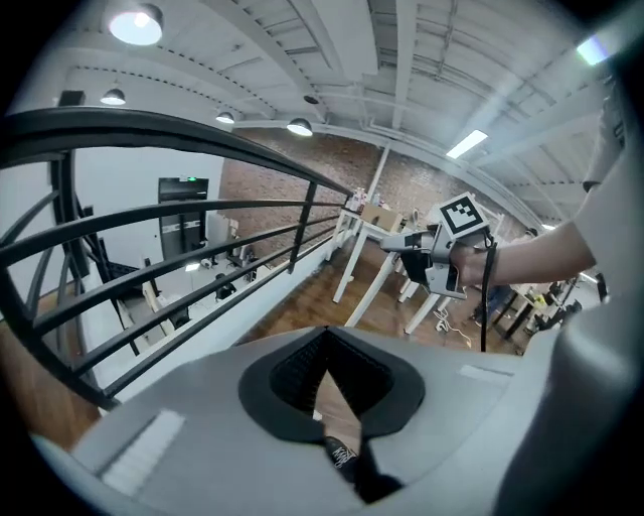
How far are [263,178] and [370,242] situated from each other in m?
4.050

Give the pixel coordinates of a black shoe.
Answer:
[345,461]

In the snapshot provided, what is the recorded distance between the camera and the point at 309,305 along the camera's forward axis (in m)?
1.243

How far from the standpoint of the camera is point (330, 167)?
3.902 metres

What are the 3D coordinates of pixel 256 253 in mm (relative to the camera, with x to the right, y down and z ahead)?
(-2573, 62, 5552)

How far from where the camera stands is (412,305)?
1.670 metres

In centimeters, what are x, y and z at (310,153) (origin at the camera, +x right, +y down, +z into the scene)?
(-36.6, -285.9, 396.3)

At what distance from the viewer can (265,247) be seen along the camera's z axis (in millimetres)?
5332

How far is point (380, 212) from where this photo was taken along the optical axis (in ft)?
3.344

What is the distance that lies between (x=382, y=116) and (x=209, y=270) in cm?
717.7

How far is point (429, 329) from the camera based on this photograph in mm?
1331

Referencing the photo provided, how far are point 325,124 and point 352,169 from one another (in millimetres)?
1552

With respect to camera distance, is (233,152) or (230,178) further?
(230,178)

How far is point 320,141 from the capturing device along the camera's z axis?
3.773 meters

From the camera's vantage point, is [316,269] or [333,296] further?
[316,269]

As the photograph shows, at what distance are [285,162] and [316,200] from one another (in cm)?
375.5

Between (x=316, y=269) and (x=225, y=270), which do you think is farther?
(x=225, y=270)

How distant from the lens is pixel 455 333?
4.381ft
